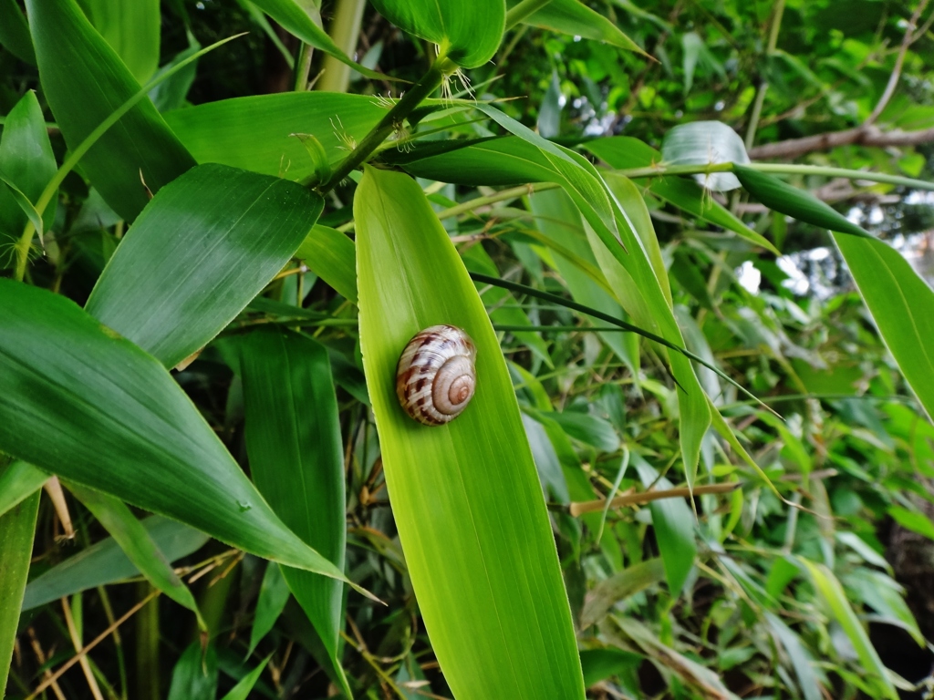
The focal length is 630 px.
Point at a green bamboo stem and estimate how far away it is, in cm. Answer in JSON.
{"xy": [391, 120], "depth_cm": 11.0}
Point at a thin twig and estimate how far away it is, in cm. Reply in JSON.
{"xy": [651, 497], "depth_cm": 22.7}
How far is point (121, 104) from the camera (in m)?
0.123
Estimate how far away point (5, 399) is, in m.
0.084
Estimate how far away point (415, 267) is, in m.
0.132
